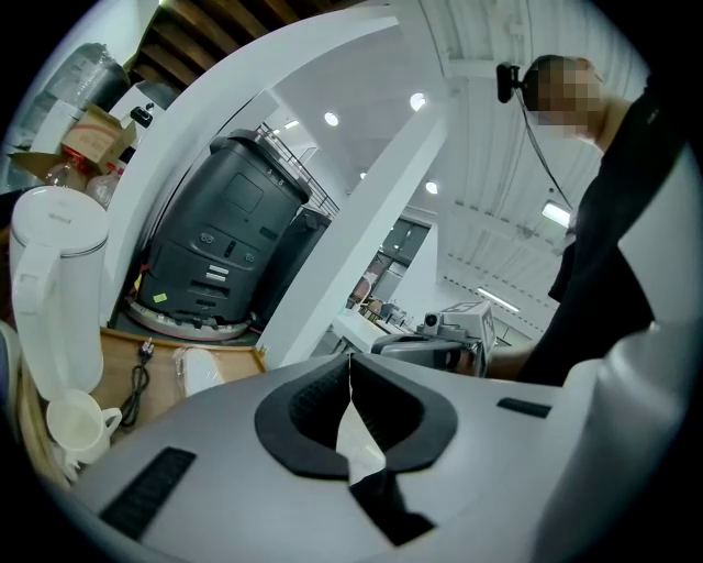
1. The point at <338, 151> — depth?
approximately 4.20 meters
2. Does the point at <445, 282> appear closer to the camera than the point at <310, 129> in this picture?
no
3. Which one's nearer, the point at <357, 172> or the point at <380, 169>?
the point at <380, 169>
